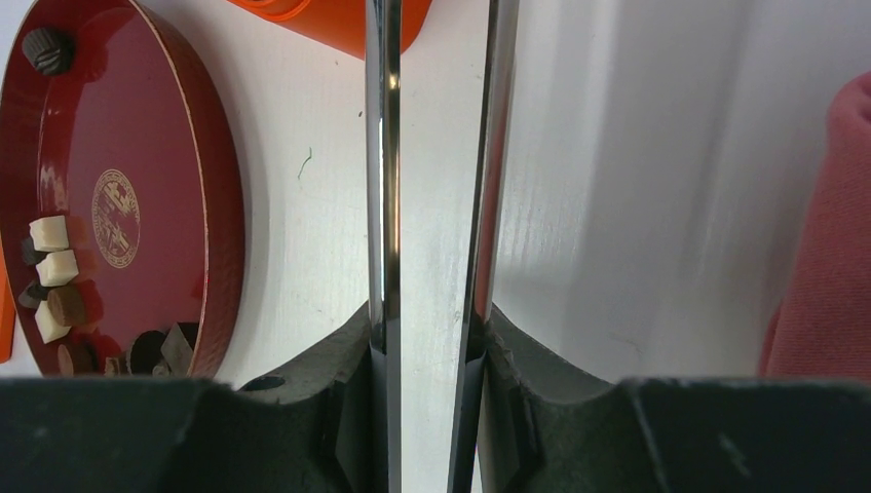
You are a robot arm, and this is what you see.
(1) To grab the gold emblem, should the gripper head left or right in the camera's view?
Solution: left
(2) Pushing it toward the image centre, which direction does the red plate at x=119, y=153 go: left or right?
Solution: right
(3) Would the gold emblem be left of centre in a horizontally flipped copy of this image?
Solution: no
